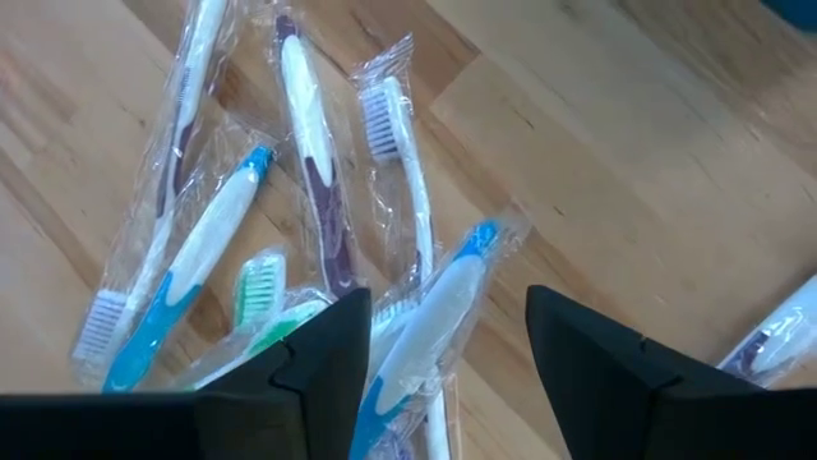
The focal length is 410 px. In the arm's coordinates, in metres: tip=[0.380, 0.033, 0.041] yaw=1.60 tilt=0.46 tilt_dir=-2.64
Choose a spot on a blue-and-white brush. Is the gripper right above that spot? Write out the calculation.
Blue-and-white brush: pixel (428, 325)
Spot straight below the gripper: (457, 298)
Offset right in the image: about -0.009 m
Offset up in the image: about -0.009 m
Image right, in the arm's axes = (cos(yaw), sin(yaw)) = (cos(1.60), sin(1.60)) = (-0.029, 1.000)
Image up, in the arm's axes = (-sin(yaw), cos(yaw)) = (-1.000, -0.029)
Move = offset right * image right + offset up * image up = -0.009 * (-0.029, 1.000) + (-0.009) * (-1.000, -0.029) = (0.009, -0.009) m
Goal = tip + move = (0.380, 0.033) + (0.009, -0.009) = (0.389, 0.024) m
Length of the move = sqrt(0.009^2 + (-0.009)^2) = 0.013 m
Lined up (within 0.02 m)? 0.013 < 0.02, so yes
